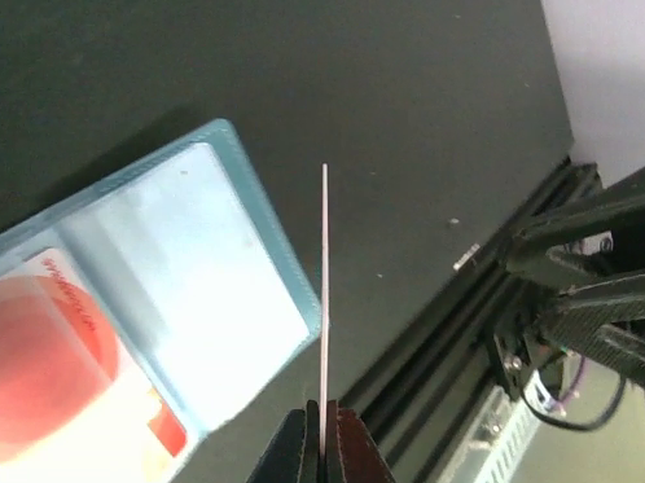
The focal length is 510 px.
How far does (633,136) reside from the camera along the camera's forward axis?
2.064 feet

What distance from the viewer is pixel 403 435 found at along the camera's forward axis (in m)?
0.296

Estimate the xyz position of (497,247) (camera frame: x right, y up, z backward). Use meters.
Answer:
(0.146, -0.006, -0.424)

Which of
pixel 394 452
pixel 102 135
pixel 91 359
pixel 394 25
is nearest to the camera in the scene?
pixel 91 359

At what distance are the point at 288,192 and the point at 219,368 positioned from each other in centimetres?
9.4

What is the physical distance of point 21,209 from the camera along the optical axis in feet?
0.529

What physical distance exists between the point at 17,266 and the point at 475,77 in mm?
380

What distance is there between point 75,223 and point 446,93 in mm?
298

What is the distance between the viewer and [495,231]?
1.387ft

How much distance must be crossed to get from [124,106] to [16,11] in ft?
0.144

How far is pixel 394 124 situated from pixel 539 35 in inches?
13.24

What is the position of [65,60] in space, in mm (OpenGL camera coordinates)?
(-90, 63, -178)

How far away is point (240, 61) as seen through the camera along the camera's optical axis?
237 mm

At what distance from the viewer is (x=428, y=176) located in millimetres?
350

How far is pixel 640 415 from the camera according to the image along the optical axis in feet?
2.326

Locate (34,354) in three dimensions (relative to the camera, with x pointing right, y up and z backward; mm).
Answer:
(-85, -33, -148)

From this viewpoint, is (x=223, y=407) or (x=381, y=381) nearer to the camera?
(x=223, y=407)

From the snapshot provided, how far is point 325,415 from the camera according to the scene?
87 mm

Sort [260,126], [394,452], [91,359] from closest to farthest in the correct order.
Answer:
[91,359] → [260,126] → [394,452]

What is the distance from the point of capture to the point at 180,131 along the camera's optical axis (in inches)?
8.23

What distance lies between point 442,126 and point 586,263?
21.7 cm

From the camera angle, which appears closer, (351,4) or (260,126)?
(260,126)

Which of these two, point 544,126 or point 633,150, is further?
point 633,150
